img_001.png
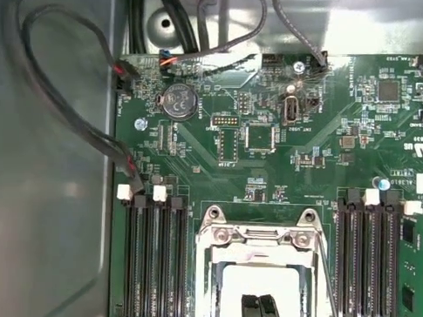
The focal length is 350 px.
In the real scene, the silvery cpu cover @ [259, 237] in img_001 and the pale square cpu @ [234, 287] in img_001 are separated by three centimetres, point to point.
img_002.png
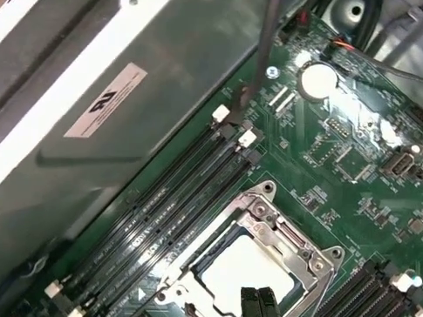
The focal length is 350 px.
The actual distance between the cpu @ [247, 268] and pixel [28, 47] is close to seventeen centimetres.
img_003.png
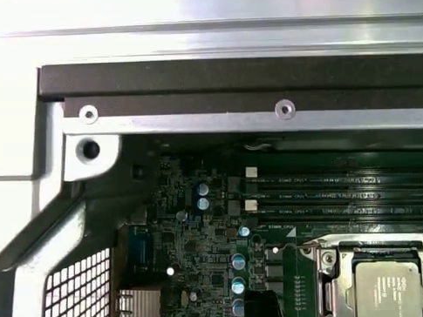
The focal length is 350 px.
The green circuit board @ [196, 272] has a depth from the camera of twenty-three centimetres.
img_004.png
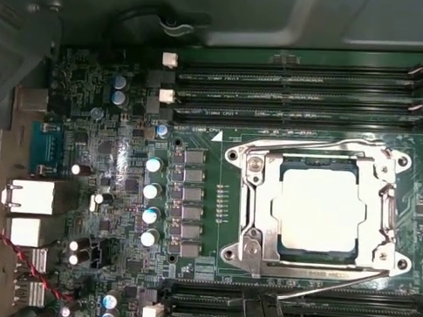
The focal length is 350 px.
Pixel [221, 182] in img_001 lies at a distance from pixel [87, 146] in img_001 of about eight centimetres.
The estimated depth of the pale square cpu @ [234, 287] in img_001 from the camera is twenty centimetres.
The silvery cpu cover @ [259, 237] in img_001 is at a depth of twenty centimetres.
